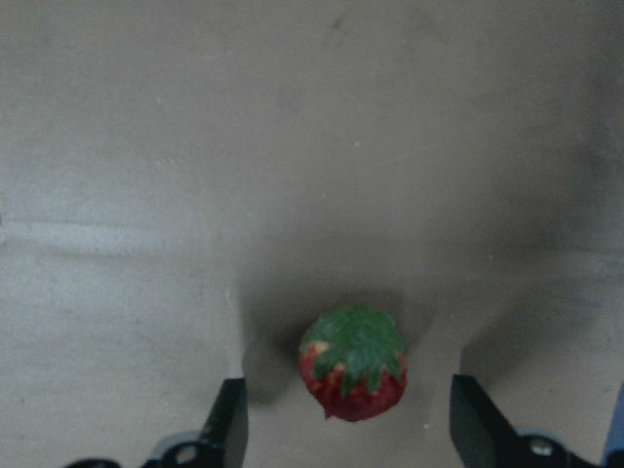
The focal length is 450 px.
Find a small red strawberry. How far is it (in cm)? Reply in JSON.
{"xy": [352, 358], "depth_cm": 12.1}
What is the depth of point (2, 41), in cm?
12.0
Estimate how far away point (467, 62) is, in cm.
12.5
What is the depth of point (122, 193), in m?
0.132
